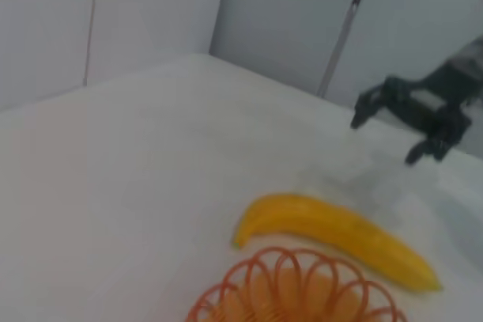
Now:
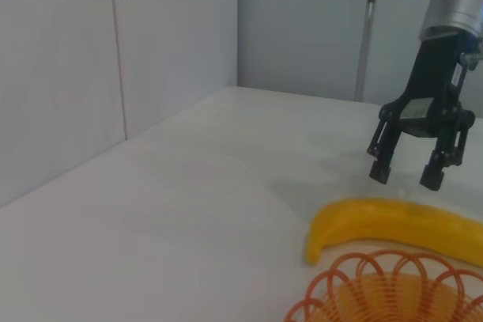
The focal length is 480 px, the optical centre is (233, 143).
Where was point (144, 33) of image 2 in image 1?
out of view
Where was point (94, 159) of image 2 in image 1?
[48, 99]
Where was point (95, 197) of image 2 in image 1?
[41, 139]
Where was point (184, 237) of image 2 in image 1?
[123, 198]
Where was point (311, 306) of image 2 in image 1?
[227, 289]
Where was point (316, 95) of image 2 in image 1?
[283, 81]
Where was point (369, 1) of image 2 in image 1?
[353, 2]
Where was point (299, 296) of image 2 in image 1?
[218, 277]
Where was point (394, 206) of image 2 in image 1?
[326, 208]
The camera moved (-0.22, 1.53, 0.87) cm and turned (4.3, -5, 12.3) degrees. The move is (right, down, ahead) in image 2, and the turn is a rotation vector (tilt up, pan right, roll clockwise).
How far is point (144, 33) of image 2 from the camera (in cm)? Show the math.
Match in image 1: out of view, so can't triangulate
Depth by eye ≈ 67.2 cm
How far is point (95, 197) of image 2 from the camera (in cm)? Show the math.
Match in image 1: (41, 139)
Lens distortion: small
With the camera's turn undone = (41, 139) rotated by (-4.3, 5, -12.3) degrees = (94, 210)
Shift in y = 210 − 197 = 13 px
Pixels from centre = 210 − 143 = 67 px
Depth = (focal length × move down − pixels from centre × move ahead) ÷ shift = (480 × 1.53 − 67 × 0.87) ÷ 13 = (734.4 − 58.29) ÷ 13 = 676.11 ÷ 13 = 52.0 cm
